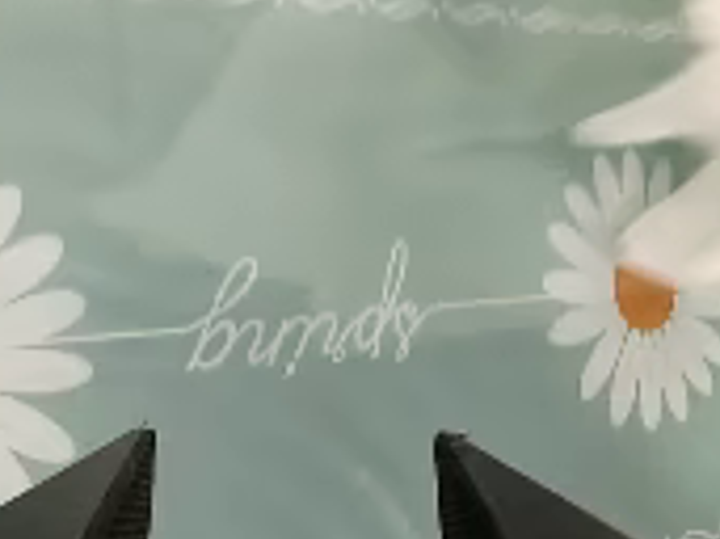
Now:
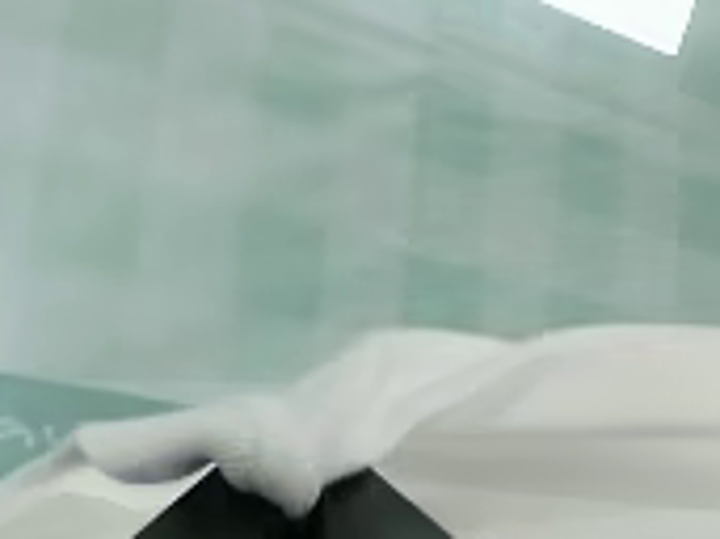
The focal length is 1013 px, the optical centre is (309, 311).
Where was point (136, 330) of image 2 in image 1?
out of view
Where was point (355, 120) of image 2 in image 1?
out of view
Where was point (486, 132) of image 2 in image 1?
out of view
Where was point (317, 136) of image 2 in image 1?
out of view
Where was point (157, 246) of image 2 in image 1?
out of view
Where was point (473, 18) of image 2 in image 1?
out of view
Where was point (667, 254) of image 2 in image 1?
out of view
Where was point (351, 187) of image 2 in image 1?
out of view
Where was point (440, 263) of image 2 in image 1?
out of view
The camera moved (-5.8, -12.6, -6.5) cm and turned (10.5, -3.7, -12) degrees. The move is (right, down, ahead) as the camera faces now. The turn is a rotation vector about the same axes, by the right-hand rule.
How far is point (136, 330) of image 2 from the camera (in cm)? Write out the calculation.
Match in image 1: out of view, so can't triangulate
Depth by eye ≈ 36.6 cm
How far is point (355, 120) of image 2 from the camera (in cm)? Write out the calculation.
Match in image 1: out of view, so can't triangulate
Depth by eye ≈ 42.2 cm
